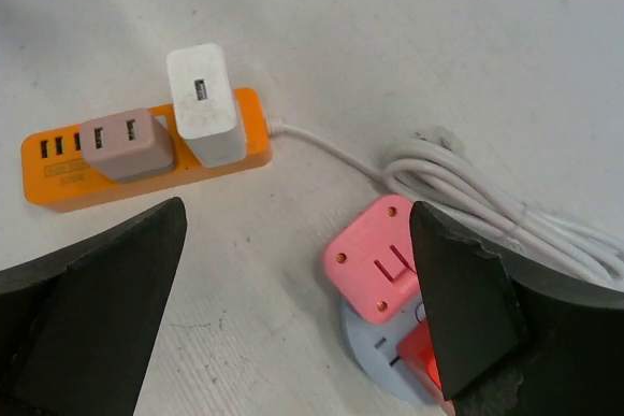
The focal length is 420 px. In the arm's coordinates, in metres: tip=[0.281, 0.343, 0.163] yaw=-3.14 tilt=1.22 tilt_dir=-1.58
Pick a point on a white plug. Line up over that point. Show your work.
White plug: pixel (204, 104)
Spot straight below the gripper: (298, 257)
Gap right in the picture ~ -0.051 m
Gap up in the picture ~ 0.068 m
Picture right, in the arm's axes = (cos(yaw), sin(yaw)) = (cos(-3.14), sin(-3.14)) = (-1.000, -0.002)
Picture up, in the arm's axes = (-sin(yaw), cos(yaw)) = (0.002, -1.000)
Move = gap right * picture right + gap up * picture up = -0.051 * (-1.000, -0.002) + 0.068 * (0.002, -1.000) = (0.051, -0.068) m
Goal = tip + move = (0.281, 0.343) + (0.051, -0.068) = (0.332, 0.275) m
Distance to move = sqrt(0.051**2 + (-0.068)**2) = 0.085 m
Lined up to begin with (within 0.02 m)? 0.085 >= 0.02, so no
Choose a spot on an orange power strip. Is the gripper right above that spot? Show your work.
Orange power strip: pixel (59, 182)
Spot straight below the gripper: (298, 257)
Gap right in the picture ~ -0.153 m
Gap up in the picture ~ 0.041 m
Picture right, in the arm's axes = (cos(yaw), sin(yaw)) = (cos(-3.14), sin(-3.14)) = (-1.000, -0.002)
Picture up, in the arm's axes = (-sin(yaw), cos(yaw)) = (0.002, -1.000)
Move = gap right * picture right + gap up * picture up = -0.153 * (-1.000, -0.002) + 0.041 * (0.002, -1.000) = (0.153, -0.041) m
Goal = tip + move = (0.281, 0.343) + (0.153, -0.041) = (0.434, 0.302) m
Distance to move = sqrt(0.153**2 + (-0.041)**2) = 0.158 m
Lined up (within 0.02 m)? 0.158 >= 0.02, so no
